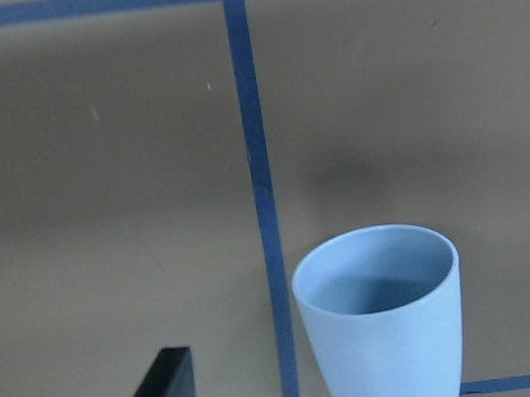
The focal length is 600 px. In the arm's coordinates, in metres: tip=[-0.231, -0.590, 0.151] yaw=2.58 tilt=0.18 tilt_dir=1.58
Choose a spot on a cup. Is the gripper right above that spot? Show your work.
Cup: pixel (377, 291)
Going straight down, the gripper lands at: (324, 185)
Gap right in the picture ≈ 0.027 m
Gap up in the picture ≈ -0.058 m
Picture right, in the arm's axes = (cos(yaw), sin(yaw)) = (cos(2.58), sin(2.58)) = (-0.846, 0.533)
Picture up, in the arm's axes = (-sin(yaw), cos(yaw)) = (-0.533, -0.846)
Move = gap right × picture right + gap up × picture up = 0.027 × (-0.846, 0.533) + (-0.058) × (-0.533, -0.846) = (0.008, 0.063) m
Goal = tip + move = (-0.231, -0.590) + (0.008, 0.063) = (-0.223, -0.527) m
Distance to move = √(0.008² + 0.063²) = 0.064 m
Lined up (within 0.02 m)? 0.064 ≥ 0.02, so no
